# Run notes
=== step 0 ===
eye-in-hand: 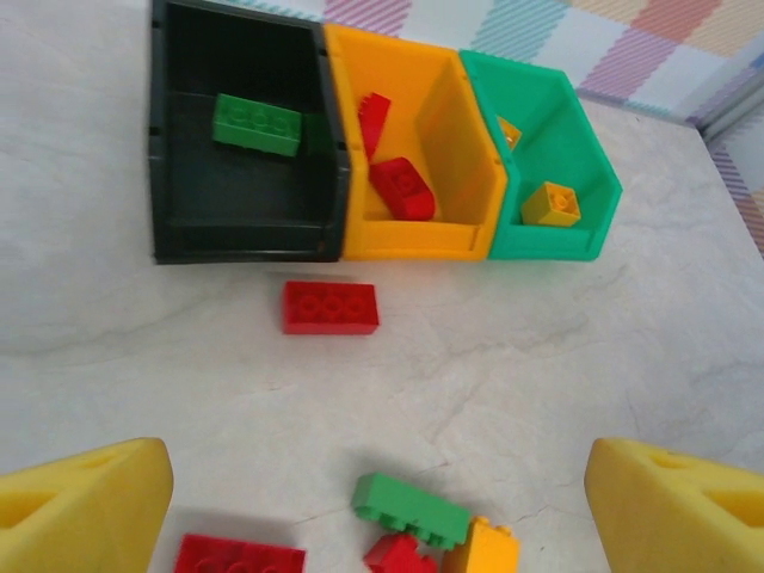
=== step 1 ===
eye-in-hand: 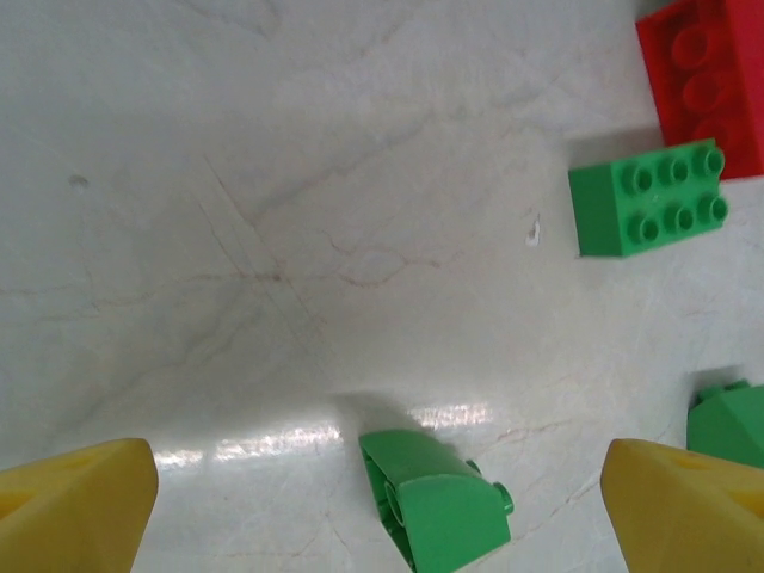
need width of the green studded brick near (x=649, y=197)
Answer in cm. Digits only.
3.1
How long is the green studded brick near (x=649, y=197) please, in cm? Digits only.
5.1
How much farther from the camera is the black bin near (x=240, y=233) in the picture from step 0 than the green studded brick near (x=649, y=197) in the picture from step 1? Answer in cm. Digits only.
14.2
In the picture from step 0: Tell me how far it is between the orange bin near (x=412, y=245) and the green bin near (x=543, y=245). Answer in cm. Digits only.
12.3
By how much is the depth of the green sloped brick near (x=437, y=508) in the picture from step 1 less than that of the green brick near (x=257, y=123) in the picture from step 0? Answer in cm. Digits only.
24.4
